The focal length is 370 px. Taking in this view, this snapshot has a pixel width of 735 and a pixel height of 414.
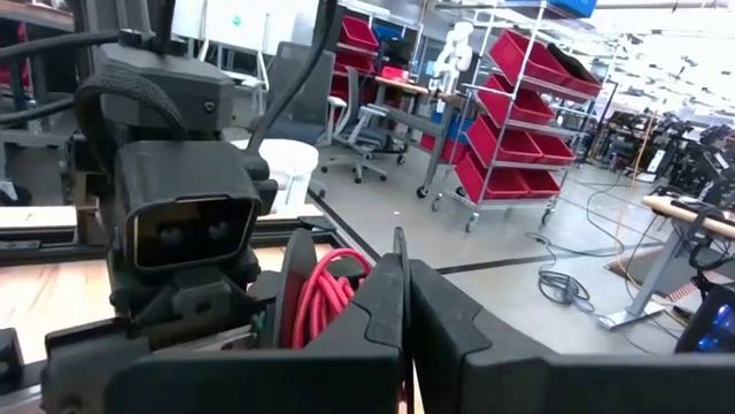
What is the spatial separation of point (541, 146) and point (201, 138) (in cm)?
355.9

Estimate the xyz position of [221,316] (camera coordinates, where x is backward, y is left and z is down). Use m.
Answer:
(-0.174, 0.070, 0.050)

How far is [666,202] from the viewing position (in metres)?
1.862

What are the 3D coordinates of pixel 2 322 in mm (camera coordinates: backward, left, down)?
(-394, 390, 120)

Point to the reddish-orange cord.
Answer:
(316, 292)

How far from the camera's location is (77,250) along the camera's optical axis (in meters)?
0.507

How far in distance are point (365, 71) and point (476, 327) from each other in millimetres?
4208

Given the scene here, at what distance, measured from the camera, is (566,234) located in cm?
350.4

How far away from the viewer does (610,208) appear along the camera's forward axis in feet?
14.811

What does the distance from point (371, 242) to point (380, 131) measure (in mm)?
1620

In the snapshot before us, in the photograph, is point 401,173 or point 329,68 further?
point 401,173

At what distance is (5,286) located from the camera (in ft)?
1.446

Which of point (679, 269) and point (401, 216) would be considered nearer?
point (679, 269)

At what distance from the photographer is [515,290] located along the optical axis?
2303mm

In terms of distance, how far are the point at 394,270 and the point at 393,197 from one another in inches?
132.63

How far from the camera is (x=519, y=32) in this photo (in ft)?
9.565

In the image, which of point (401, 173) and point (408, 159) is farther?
point (408, 159)

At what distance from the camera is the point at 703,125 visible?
450.0 cm
